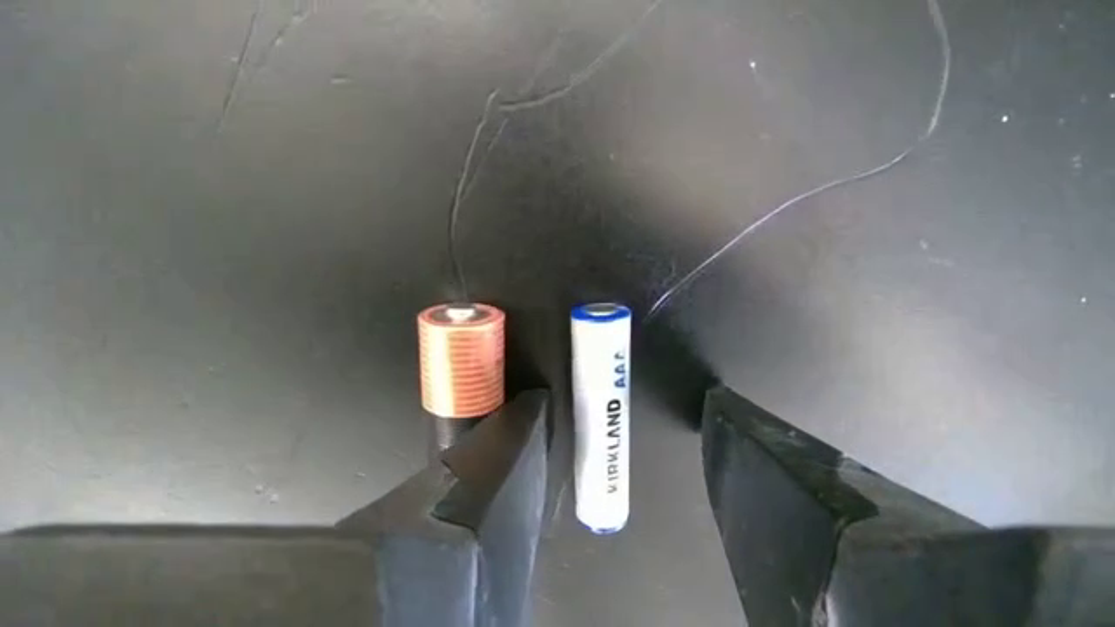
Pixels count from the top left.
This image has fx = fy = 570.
Seen from the camera, the copper-topped battery seen at (464, 359) lies at a depth of 0.087 metres.
The white battery seen at (600, 418) lies at roughly 0.094 metres from the camera.
The copper-topped battery seen at (464, 359) is approximately 0.013 metres in width.
The copper-topped battery seen at (464, 359) and the white battery seen at (600, 418) sit about 0.025 metres from each other.
